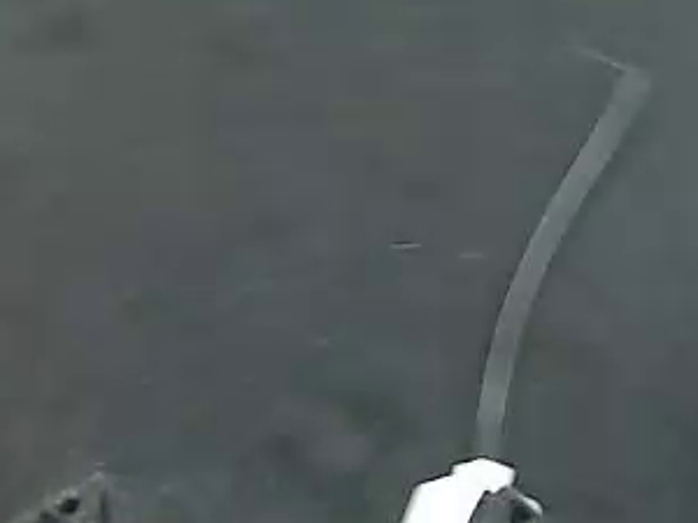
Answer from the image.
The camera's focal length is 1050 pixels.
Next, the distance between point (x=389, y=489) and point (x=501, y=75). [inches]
5.0
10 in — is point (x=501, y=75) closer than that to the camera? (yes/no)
no
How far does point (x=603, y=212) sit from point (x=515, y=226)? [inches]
1.1
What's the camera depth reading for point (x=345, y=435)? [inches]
12.0
